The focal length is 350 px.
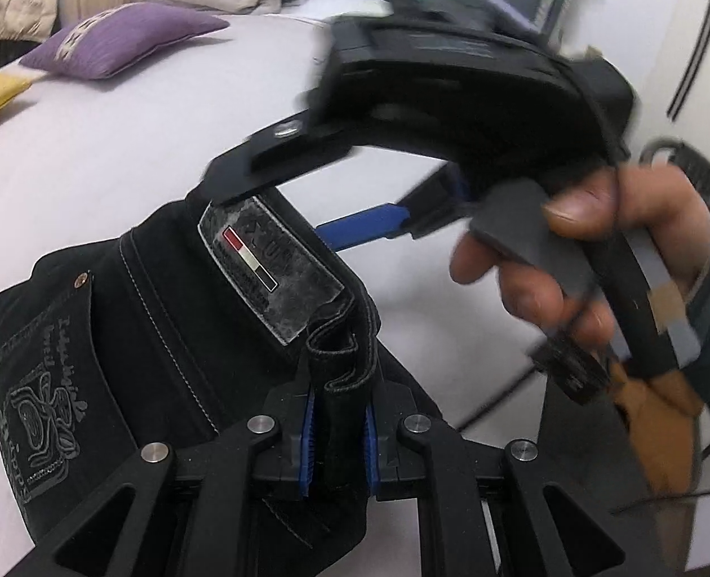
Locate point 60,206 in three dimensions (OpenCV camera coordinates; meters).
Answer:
(-0.404, -0.107, 0.343)

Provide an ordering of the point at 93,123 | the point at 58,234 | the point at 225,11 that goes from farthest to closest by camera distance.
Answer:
the point at 225,11, the point at 93,123, the point at 58,234

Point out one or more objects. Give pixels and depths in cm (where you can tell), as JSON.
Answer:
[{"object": "purple cushion", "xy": [123, 39], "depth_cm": 53.4}, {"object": "white bed", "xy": [39, 174]}]

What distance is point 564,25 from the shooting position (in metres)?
1.303

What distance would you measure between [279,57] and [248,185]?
0.910 m

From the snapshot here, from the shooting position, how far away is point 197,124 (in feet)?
1.673

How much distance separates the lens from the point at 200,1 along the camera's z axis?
1149 mm

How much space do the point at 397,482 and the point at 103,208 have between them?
465mm

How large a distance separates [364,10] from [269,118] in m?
1.237

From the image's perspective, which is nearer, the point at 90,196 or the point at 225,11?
the point at 90,196

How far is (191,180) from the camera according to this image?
1.381 feet

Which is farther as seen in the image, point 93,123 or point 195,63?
point 195,63

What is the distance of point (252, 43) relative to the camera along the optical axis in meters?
0.852

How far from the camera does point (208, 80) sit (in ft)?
2.063

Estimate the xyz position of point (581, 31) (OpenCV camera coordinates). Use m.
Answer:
(1.343, -1.457, 1.276)

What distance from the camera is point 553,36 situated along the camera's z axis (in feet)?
4.438

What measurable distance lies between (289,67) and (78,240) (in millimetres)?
673

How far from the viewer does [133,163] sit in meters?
0.420
